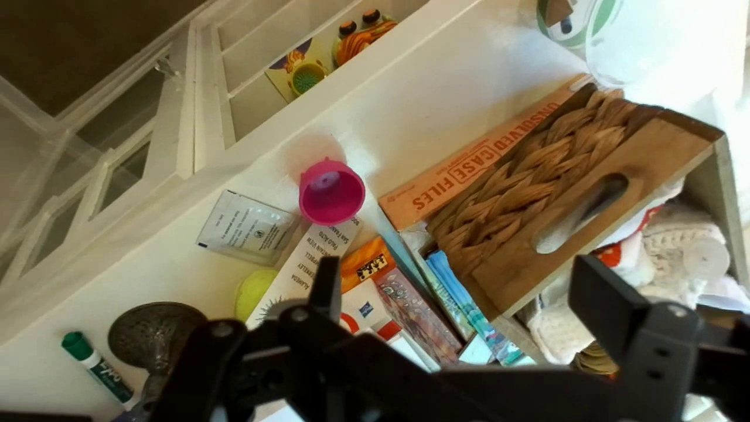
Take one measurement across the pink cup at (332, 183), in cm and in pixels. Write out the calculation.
True span ≈ 5.9 cm
Endpoints: (332, 160), (332, 225)
Apparent span = 225 − 160 = 65 px
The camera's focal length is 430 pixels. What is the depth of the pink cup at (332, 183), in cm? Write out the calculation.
Distance from the camera = focal length × true span / apparent span = 430 × 5.9 / 65 = 39.0 cm
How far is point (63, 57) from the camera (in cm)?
118.2
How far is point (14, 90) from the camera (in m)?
1.18
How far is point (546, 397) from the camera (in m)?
0.09
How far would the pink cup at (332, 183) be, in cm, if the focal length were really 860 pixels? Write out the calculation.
Distance from the camera = focal length × true span / apparent span = 860 × 5.9 / 65 = 78.1 cm
